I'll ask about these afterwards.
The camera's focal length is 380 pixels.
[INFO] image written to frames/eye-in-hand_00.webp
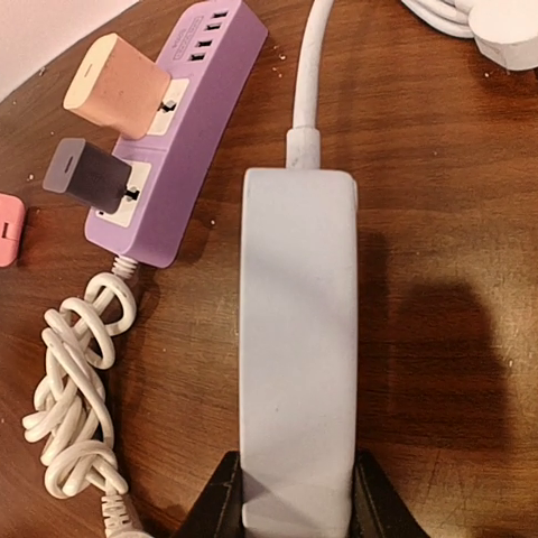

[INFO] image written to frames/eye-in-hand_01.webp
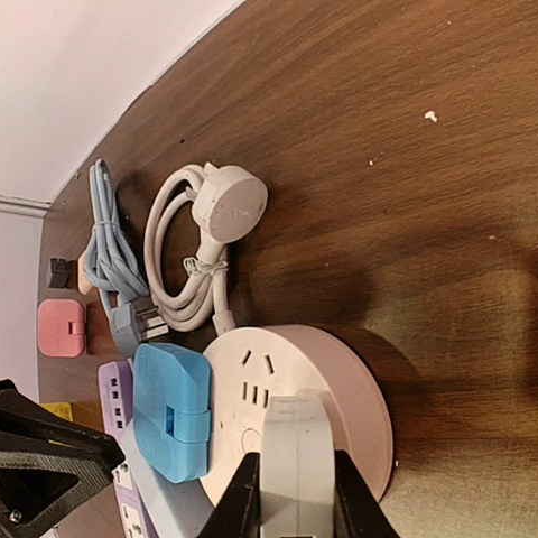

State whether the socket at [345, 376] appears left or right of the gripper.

right

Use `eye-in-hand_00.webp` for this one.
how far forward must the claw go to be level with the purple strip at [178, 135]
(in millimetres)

122

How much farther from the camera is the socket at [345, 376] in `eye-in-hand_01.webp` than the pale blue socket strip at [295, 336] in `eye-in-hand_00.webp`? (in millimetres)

47

